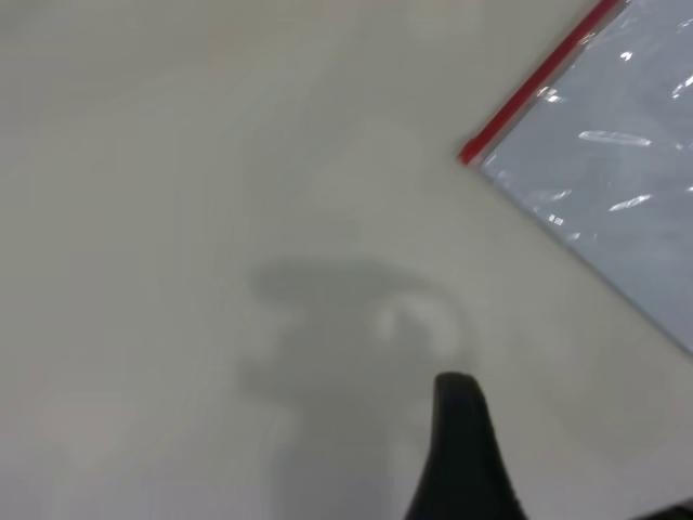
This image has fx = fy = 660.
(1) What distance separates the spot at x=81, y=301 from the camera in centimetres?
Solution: 46.9
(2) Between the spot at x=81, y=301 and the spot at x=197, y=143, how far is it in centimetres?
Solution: 13.8
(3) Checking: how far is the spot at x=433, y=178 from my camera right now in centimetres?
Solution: 47.7
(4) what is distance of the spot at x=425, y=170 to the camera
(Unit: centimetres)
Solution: 47.7
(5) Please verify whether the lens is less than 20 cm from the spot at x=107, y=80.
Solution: no
